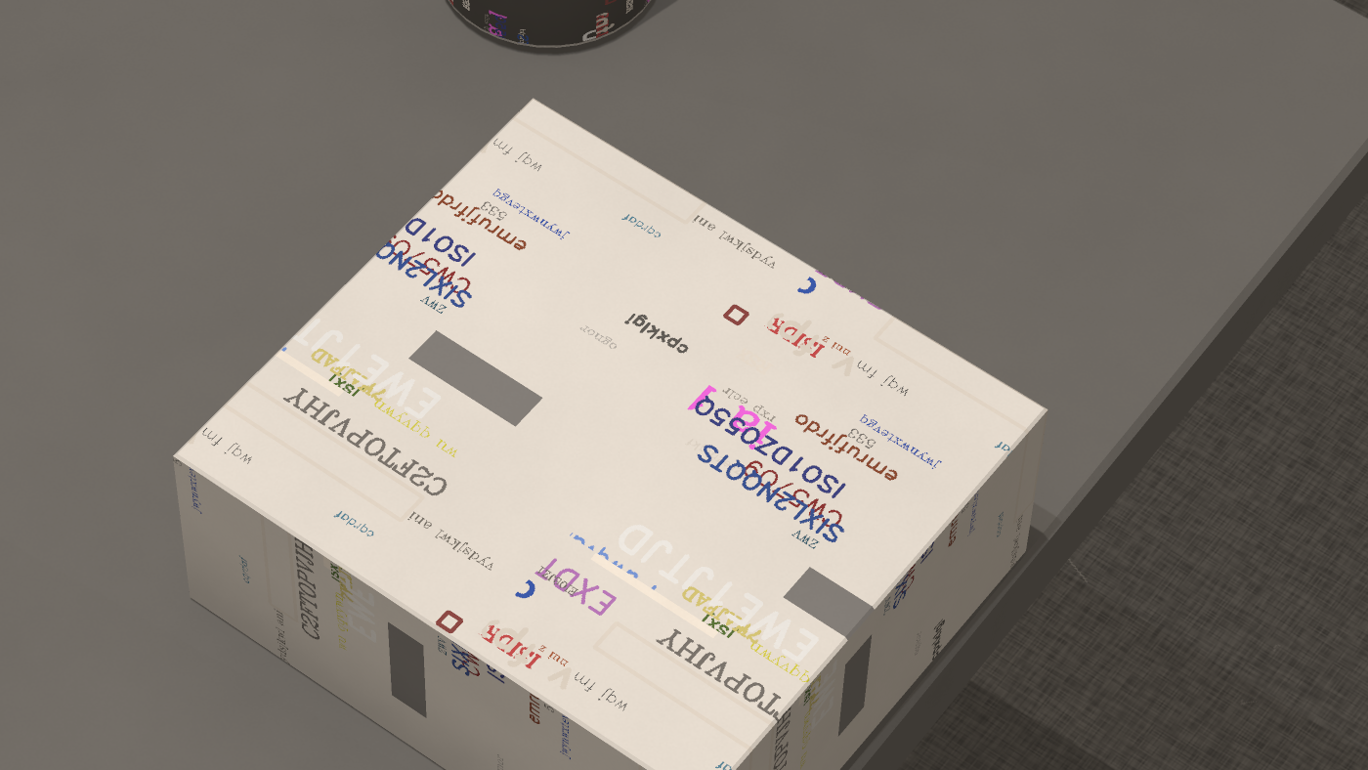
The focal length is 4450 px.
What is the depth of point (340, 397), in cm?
112.1
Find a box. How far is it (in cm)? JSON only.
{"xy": [606, 482], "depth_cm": 110.7}
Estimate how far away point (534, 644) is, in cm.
107.9
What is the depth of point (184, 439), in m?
1.193
